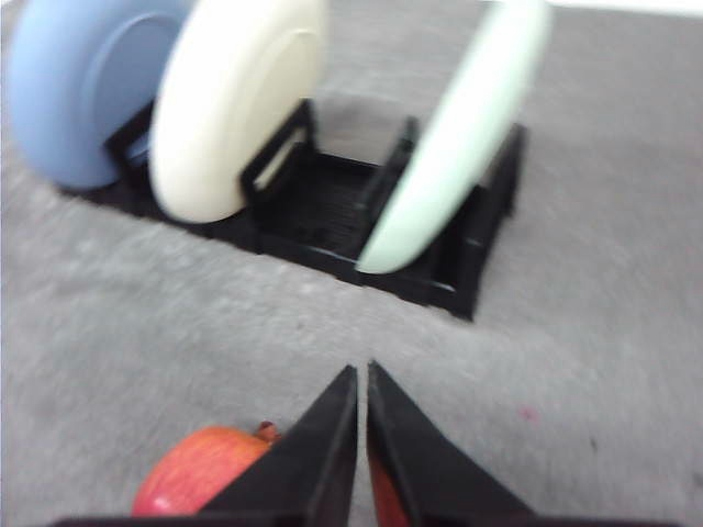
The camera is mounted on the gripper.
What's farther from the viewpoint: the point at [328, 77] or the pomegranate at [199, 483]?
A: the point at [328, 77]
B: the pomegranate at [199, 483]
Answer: A: the point at [328, 77]
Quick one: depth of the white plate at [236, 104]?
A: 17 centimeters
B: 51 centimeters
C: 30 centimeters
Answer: C: 30 centimeters
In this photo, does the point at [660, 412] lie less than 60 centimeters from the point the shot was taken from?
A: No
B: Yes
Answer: B: Yes
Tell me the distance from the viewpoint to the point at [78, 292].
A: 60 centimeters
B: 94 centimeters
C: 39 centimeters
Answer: C: 39 centimeters
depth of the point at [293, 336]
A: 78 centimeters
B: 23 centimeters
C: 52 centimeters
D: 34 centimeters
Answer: D: 34 centimeters
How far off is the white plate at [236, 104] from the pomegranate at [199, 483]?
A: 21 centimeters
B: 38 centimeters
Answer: A: 21 centimeters
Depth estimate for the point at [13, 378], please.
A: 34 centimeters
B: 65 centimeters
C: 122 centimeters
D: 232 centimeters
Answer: A: 34 centimeters
